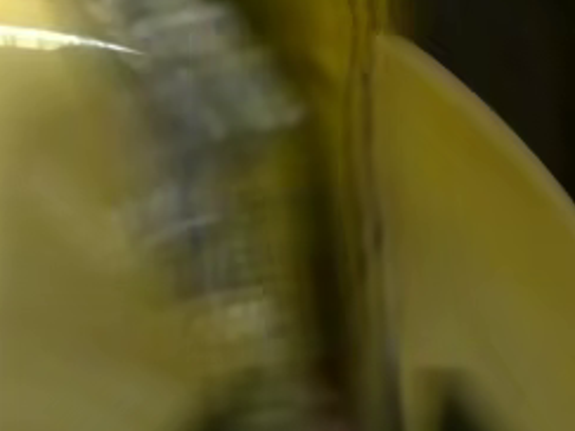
From this vantage point, how far off is the spot at pixel column 349, row 245? (Unit: meters) A rough figure will do. Number only. -> 0.10
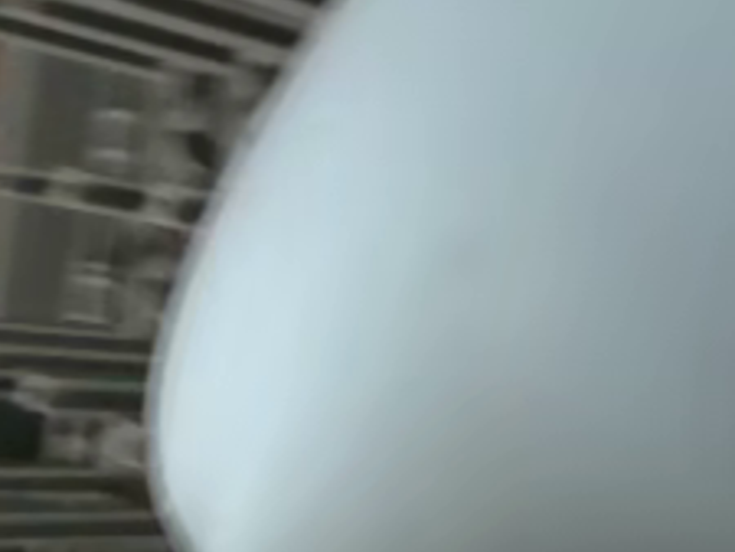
From this vantage point, how far off is the spot at pixel column 1, row 279? (Unit: meters) A rough figure will do. Number only. -> 0.42
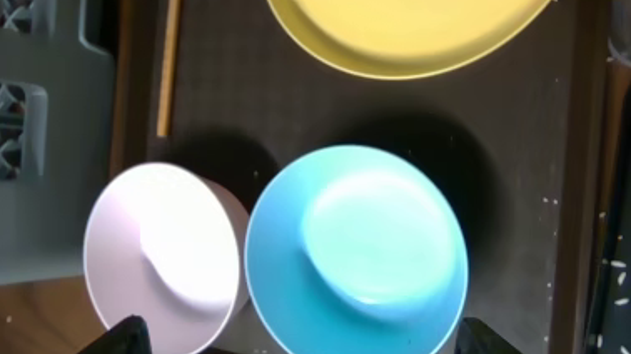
From this vantage point, how far off is the spot at pixel column 104, row 179? (Unit: meters) A rough figure will do. Number only. -> 0.41
